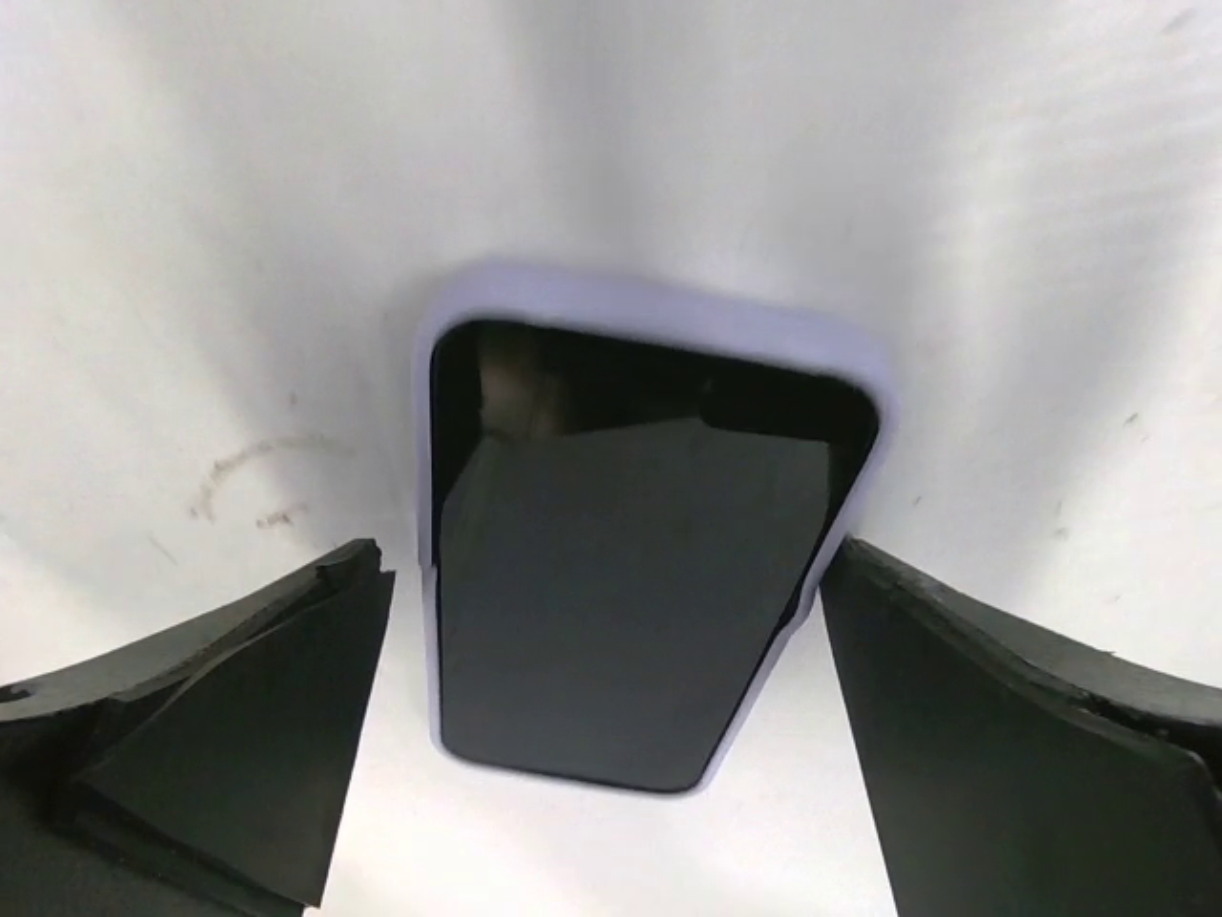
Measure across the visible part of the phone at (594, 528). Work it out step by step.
True span ≈ 7.6 cm
Endpoints: (418, 499), (823, 566)
Apparent span = √((823 − 418)² + (566 − 499)²) = 411 px
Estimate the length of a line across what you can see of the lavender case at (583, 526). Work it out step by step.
True span ≈ 7.6 cm
Endpoints: (419, 498), (823, 567)
Apparent span = √((823 − 419)² + (567 − 498)²) = 410 px
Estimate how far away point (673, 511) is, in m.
0.132
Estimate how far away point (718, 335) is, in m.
0.112
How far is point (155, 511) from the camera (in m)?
0.161
